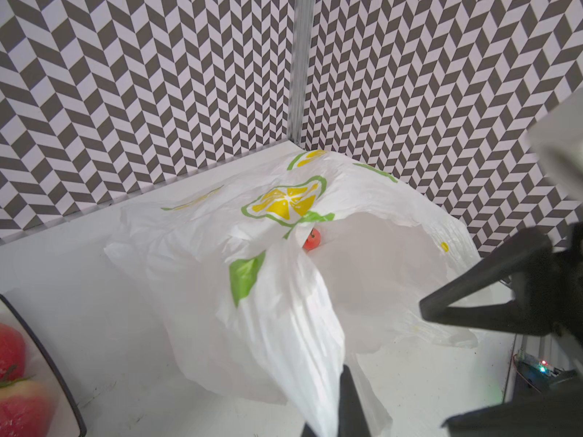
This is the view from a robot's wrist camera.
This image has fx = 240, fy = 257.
Quick sanity check: pixel 495,188 more than 300 mm out from the camera?
Answer: Yes
Which is closer to where the photo was taken from, pixel 114,54 or pixel 135,390?
Answer: The nearer one is pixel 135,390.
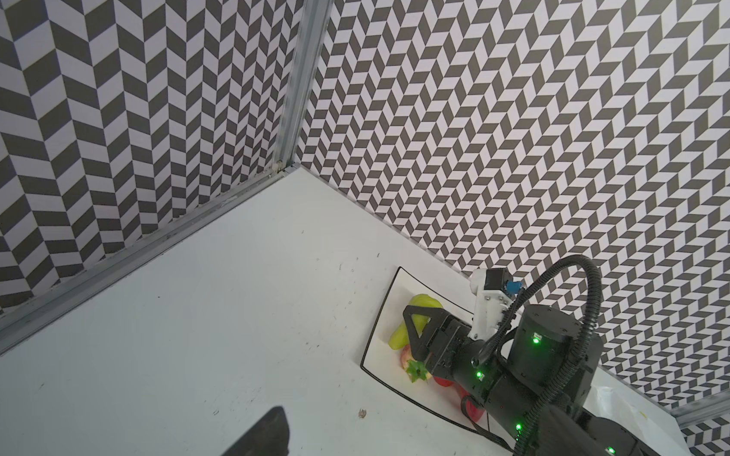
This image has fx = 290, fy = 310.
Quick sanity check: pixel 129,232 more than 1000 mm out from the camera?
Answer: No
Which is closer to where the photo was taken from, pixel 442,430 or pixel 627,240?
Answer: The nearer one is pixel 442,430.
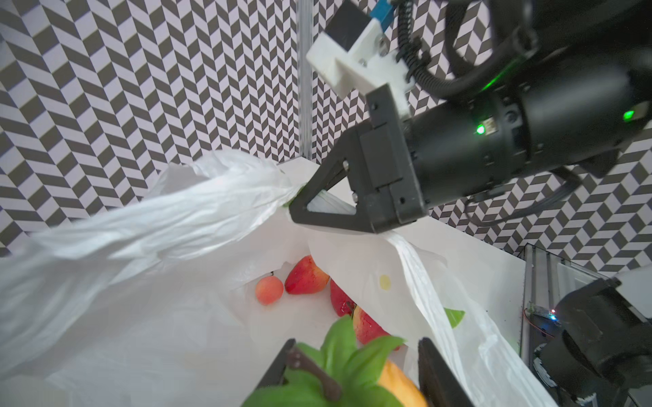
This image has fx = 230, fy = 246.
Quick sanity check: pixel 547,235 more than 300 mm out from the camera?
Answer: Yes
Which is closer to where the photo was taken from, pixel 259,153 or pixel 228,107?
Answer: The nearer one is pixel 228,107.
